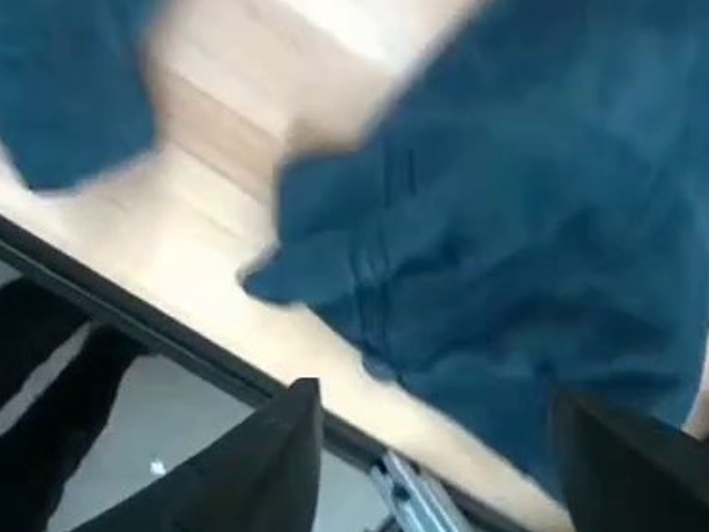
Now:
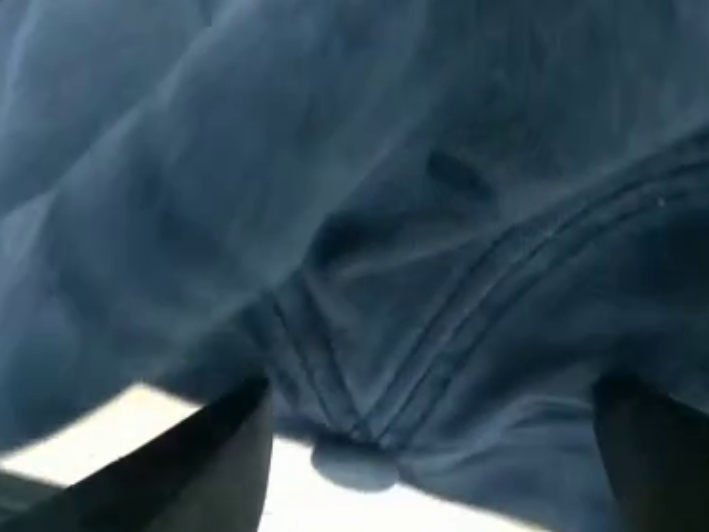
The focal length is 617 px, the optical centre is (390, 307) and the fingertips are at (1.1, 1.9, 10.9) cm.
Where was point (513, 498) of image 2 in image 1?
[449, 403]
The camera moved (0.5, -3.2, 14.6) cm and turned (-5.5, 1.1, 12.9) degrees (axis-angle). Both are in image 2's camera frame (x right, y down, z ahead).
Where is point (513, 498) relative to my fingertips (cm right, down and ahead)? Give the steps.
Same point in image 1: (449, 403)
Lens distortion: small
Corrected for the turn = (449, 403) rotated by (5.5, -1.1, -12.9) degrees = (450, 329)
Parallax in y = 329 - 498 = -169 px
Pixels from centre = 329 - 307 = 22 px
Depth = (focal length * move down - pixels from centre * move ahead) / parallax = (617 * (-3.2) - 22 * 14.6) / (-169) = (-1974.4 - 321.2) / (-169) = -2295.6 / (-169) = 13.6 cm
Right of the camera = (x - centre x) * depth / focal length = (513 - 390) * 13.6 / 617 = 2.7 cm
Down from the camera = (y - centre y) * depth / focal length = (498 - 307) * 13.6 / 617 = 4.2 cm
Offset = (right, down, depth) - fingertips = (2.7, 4.2, 13.6) - (1.1, 1.9, 10.9) = (1.6, 2.3, 2.7) cm
Between the fingers? no
